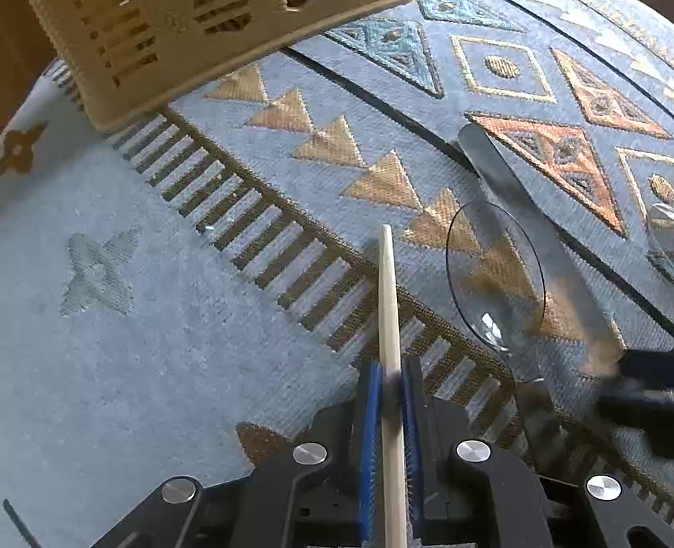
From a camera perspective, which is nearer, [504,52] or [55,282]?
[55,282]

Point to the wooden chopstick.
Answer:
(389, 295)

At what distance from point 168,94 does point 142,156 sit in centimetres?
3.3

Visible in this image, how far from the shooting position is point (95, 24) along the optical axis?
118mm

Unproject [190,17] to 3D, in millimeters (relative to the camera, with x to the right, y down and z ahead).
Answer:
(-63, -104, 142)

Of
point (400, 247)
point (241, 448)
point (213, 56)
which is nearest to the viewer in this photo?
point (241, 448)

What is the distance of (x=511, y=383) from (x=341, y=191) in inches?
3.61

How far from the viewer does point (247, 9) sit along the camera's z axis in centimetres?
15.3

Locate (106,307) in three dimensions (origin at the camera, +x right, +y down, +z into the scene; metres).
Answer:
(-0.086, 0.012, 0.139)

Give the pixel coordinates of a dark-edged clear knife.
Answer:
(500, 172)

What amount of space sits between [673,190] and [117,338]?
0.838 feet

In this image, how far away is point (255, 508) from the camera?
6.5 cm

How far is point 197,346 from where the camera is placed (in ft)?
0.440

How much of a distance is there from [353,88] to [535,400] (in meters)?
0.146

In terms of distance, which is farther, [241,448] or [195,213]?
[195,213]

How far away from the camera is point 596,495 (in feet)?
0.191

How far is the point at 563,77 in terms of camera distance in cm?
17.9

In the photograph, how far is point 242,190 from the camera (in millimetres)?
154

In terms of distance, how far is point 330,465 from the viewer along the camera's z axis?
0.255ft
